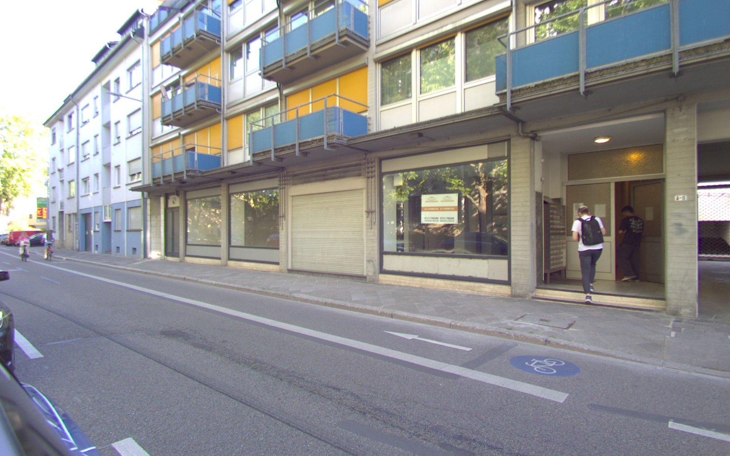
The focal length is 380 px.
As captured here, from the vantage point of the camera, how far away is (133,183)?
22961mm

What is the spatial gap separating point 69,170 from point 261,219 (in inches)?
944

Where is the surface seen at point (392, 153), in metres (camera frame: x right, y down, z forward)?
(0.72, -1.89, 10.07)

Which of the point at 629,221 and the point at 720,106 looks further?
the point at 629,221

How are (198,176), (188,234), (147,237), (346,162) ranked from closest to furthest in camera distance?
(346,162) < (198,176) < (188,234) < (147,237)

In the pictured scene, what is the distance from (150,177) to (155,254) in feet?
13.6

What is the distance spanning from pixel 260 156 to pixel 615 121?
910 cm

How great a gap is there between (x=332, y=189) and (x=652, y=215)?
26.7 ft

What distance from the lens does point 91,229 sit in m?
29.7

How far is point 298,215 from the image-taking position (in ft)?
41.7

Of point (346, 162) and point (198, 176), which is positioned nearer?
point (346, 162)

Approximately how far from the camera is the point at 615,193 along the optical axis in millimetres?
8938

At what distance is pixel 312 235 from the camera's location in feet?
40.3

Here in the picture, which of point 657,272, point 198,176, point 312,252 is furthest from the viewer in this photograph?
point 198,176

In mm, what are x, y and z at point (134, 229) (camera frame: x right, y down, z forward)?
(-13890, 68, 22768)

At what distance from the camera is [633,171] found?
8705 millimetres

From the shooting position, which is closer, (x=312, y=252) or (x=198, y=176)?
(x=312, y=252)

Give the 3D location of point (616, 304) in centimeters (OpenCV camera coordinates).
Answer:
(459, 135, 703)

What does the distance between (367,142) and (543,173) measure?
4103 mm

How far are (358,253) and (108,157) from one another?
2391cm

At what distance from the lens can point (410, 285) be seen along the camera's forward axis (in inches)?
385

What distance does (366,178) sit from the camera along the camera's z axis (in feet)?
35.3

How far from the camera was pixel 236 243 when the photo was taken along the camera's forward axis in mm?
15923
